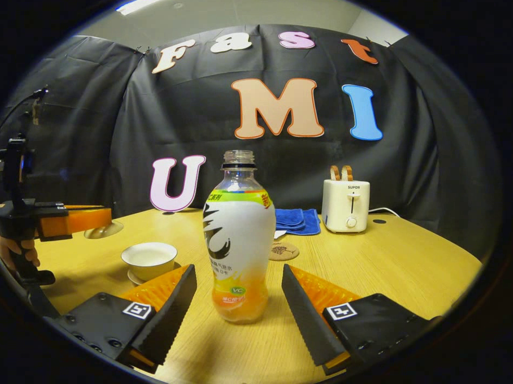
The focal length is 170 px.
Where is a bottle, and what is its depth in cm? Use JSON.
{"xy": [238, 206], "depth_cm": 13.2}
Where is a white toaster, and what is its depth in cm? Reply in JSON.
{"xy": [347, 192], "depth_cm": 41.6}
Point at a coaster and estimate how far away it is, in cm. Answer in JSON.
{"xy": [284, 251], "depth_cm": 36.0}
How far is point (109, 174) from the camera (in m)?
0.738
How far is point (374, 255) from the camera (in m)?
0.281
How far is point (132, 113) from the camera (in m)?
0.697
